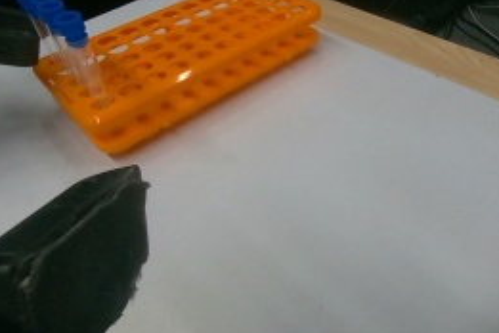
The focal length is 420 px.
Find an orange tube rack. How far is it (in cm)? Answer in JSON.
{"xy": [186, 54], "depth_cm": 35.6}
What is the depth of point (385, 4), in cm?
157.4
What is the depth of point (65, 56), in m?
0.29
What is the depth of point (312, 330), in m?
0.23
